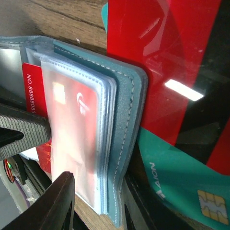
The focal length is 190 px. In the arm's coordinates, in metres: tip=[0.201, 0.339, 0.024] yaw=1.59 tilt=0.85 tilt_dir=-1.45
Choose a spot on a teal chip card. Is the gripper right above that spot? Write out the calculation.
Teal chip card: at (177, 187)
Going straight down, the gripper lands at: (99, 181)
Offset right in the picture ≈ 0.033 m
Offset up in the picture ≈ 0.017 m (measured in the arm's xy plane; from this camera angle, the point appears below the landing spot)
Picture right, in the arm's axes = (cos(yaw), sin(yaw)) = (cos(1.59), sin(1.59)) = (-0.019, 1.000)
Picture up, in the arm's axes = (-sin(yaw), cos(yaw)) = (-1.000, -0.019)
Move = offset right * picture right + offset up * picture up = 0.033 * (-0.019, 1.000) + 0.017 * (-1.000, -0.019) = (-0.018, 0.033) m
Target = tip + move = (0.201, 0.339) + (-0.018, 0.033) = (0.183, 0.372) m
Length of the move = sqrt((-0.018)^2 + 0.033^2) = 0.038 m
Lined up (within 0.02 m)? 0.038 >= 0.02, so no
